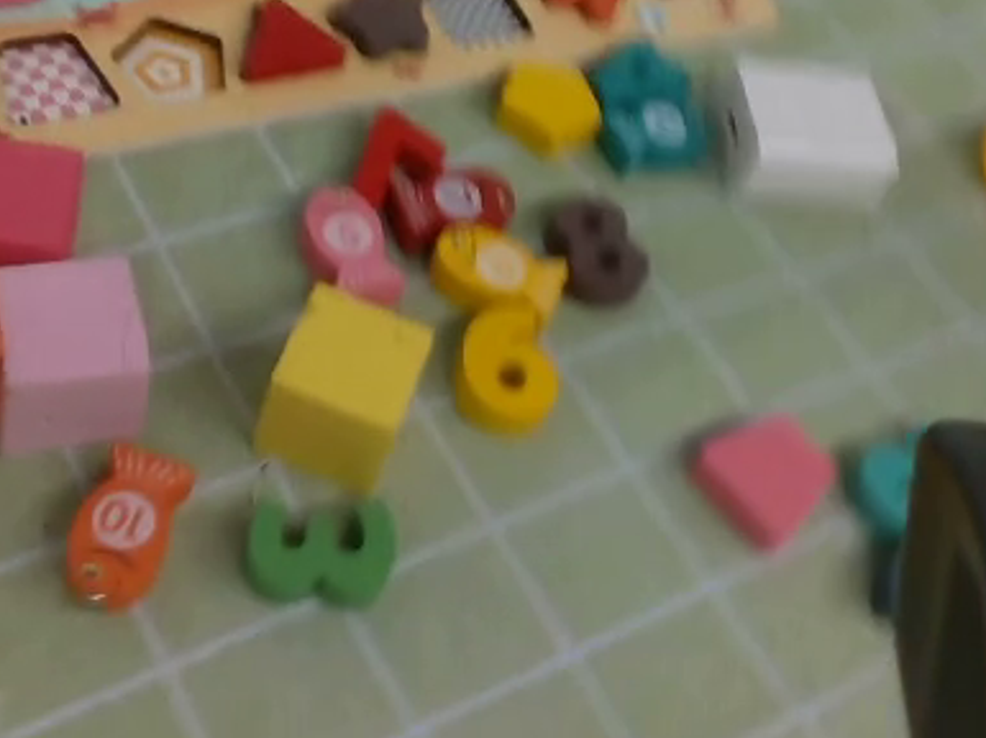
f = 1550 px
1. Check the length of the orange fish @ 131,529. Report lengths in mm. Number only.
40
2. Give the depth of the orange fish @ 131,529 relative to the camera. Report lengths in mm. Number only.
377
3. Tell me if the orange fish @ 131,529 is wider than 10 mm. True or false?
True
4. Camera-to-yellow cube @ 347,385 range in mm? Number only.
391
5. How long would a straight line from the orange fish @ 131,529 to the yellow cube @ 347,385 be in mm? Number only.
62
